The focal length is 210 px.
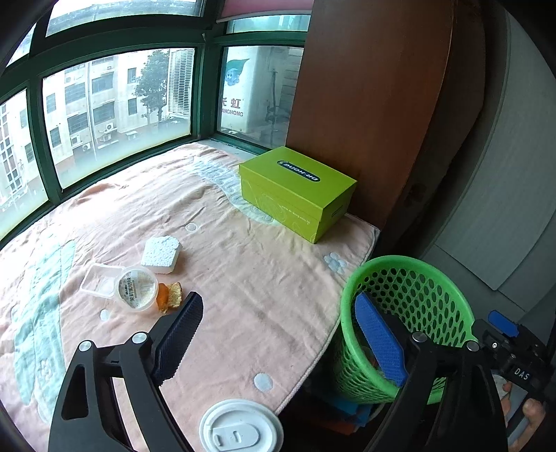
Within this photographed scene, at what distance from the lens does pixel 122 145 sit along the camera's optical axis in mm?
536

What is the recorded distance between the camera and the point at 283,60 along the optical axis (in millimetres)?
821

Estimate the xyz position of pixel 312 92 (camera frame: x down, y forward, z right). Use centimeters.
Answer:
(-31.5, 38.6, 7.7)

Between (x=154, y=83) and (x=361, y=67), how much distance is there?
645mm

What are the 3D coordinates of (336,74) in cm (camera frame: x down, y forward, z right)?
(-33.2, 33.4, 12.1)

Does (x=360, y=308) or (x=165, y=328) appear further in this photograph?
(x=360, y=308)

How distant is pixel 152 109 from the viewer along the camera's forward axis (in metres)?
0.556

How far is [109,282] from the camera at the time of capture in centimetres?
27.1

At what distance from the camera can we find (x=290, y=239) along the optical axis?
402 mm

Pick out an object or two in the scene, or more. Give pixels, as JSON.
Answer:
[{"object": "face-up white lid", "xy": [240, 429]}]

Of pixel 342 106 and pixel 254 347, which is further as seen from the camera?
pixel 342 106

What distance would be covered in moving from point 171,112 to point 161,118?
0.149ft

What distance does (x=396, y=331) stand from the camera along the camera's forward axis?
0.075m

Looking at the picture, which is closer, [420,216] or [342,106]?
[342,106]

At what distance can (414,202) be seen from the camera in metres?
0.653

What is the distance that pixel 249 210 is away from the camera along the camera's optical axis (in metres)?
0.453

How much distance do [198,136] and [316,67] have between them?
0.575 metres

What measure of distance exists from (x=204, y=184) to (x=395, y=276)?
0.487 meters
